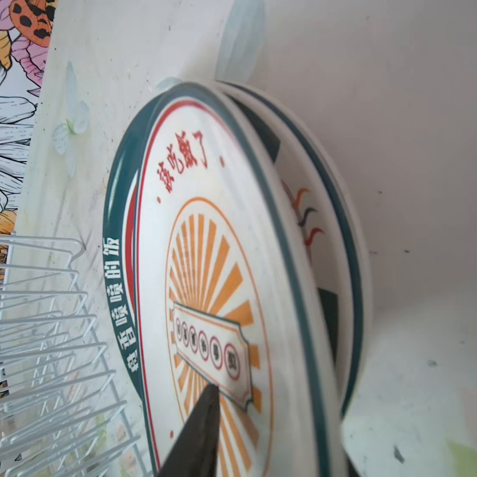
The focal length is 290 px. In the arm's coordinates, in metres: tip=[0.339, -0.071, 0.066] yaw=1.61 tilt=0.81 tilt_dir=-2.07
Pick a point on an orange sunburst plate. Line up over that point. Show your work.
Orange sunburst plate: at (208, 275)
Spot straight below the gripper: (251, 399)
Offset right in the image ~ -0.028 m
Offset up in the image ~ 0.034 m
Image right, in the arm's axes = (cos(yaw), sin(yaw)) = (cos(1.61), sin(1.61)) = (-0.039, 0.999)
Image up, in the arm's axes = (-sin(yaw), cos(yaw)) = (-0.999, -0.039)
Move = offset right * image right + offset up * image up = -0.028 * (-0.039, 0.999) + 0.034 * (-0.999, -0.039) = (-0.033, -0.029) m
New position = tip + move = (0.339, -0.071) + (-0.033, -0.029) = (0.306, -0.100) m
Distance to move = sqrt((-0.033)**2 + (-0.029)**2) = 0.044 m
Lined up before the move (within 0.02 m)? 0.044 >= 0.02, so no
